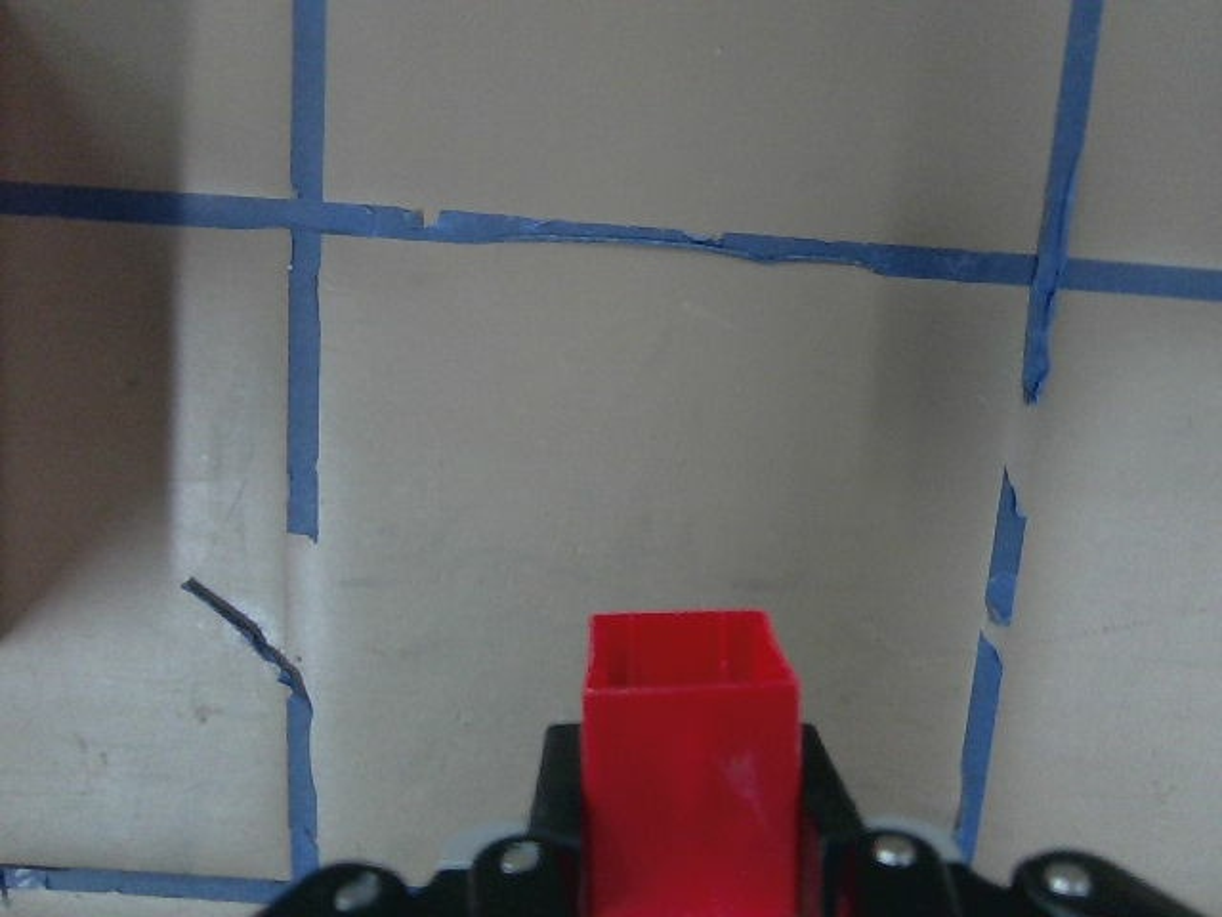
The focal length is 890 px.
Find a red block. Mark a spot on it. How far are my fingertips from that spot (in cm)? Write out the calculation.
Where the fingertips would meet: at (680, 778), depth ≈ 16.0 cm
Red block: at (690, 726), depth ≈ 12.5 cm
Ahead = object depth − fingertip depth = 12.5 − 16.0 = -3.5 cm
Right of the fingertips ≈ -0.1 cm
Down from the fingertips ≈ -2.0 cm
Total distance = √(ahead² + right² + down²) = √((-3.5)² + (-0.1)² + (-2.0)²) = 4.0 cm
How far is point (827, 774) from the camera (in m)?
0.136
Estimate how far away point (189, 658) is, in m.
0.306
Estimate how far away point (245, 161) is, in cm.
27.5
